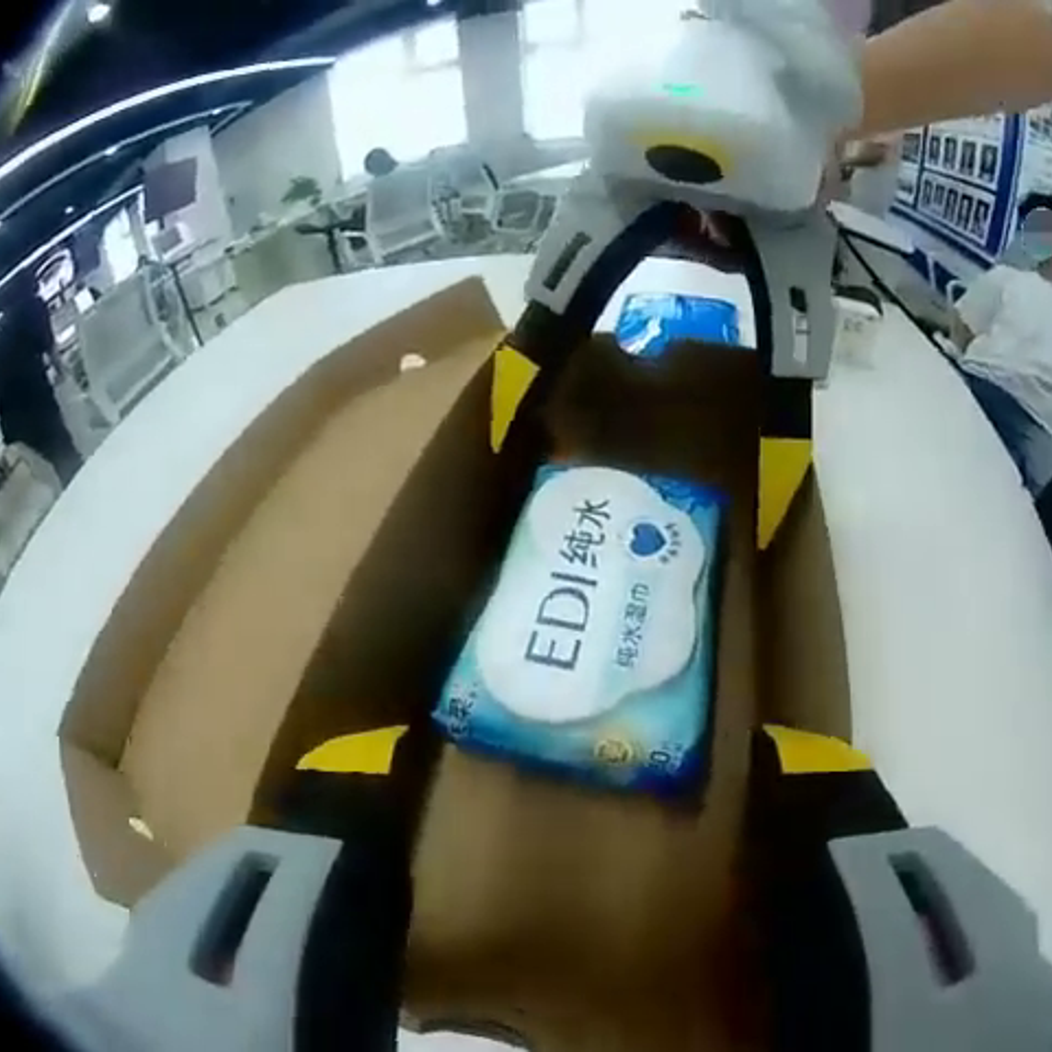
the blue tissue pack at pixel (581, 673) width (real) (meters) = 0.082
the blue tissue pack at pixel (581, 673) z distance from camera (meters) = 0.145
